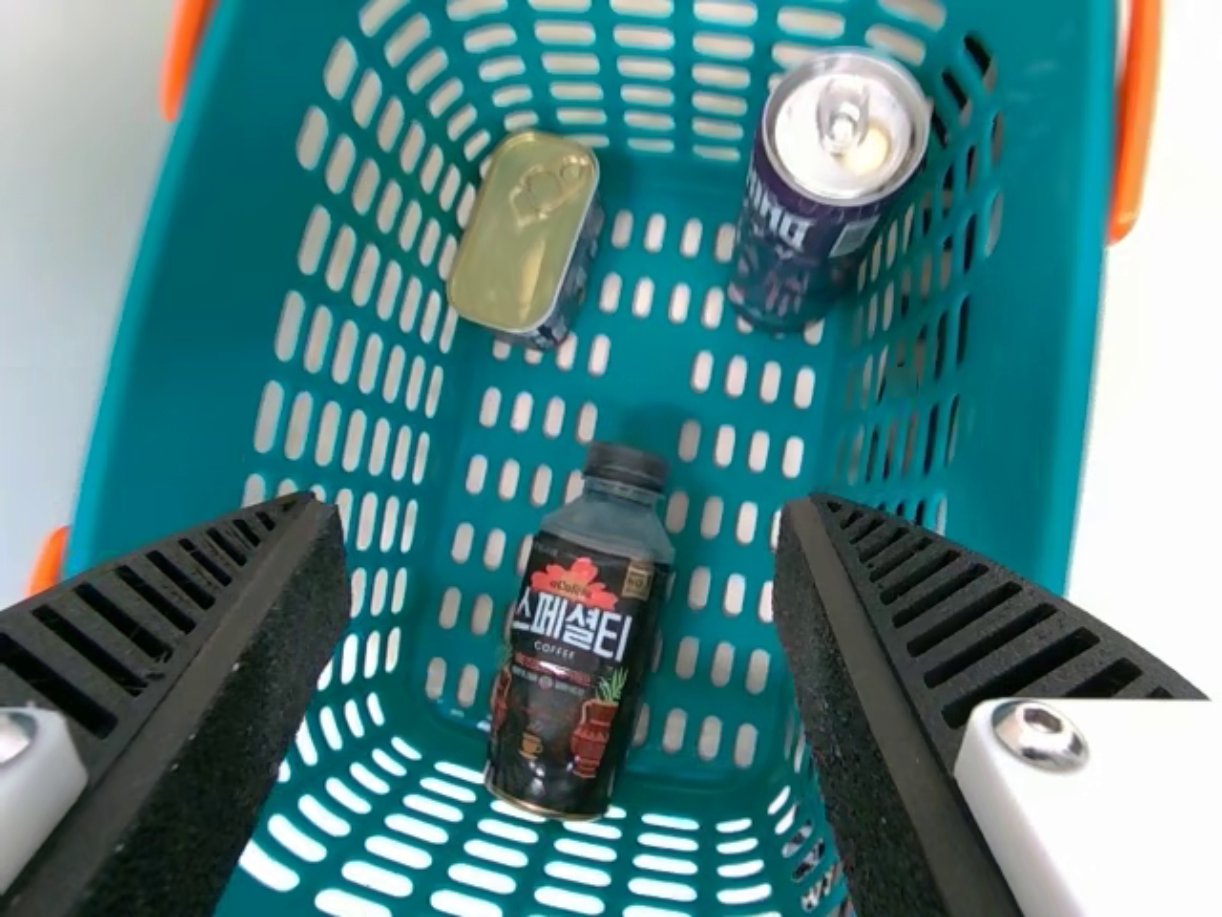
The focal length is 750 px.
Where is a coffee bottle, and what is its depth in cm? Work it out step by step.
Location: (571, 639)
Endpoints: (538, 813), (627, 449)
Apparent size = √((627 - 538)² + (813 - 449)²) = 375 px
Real size ≈ 16.1 cm
Distance = focal length · real size / apparent size = 750 · 16.1 / 375 = 32.2 cm
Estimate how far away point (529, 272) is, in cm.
36.1
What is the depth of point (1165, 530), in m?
0.234
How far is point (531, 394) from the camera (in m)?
0.405
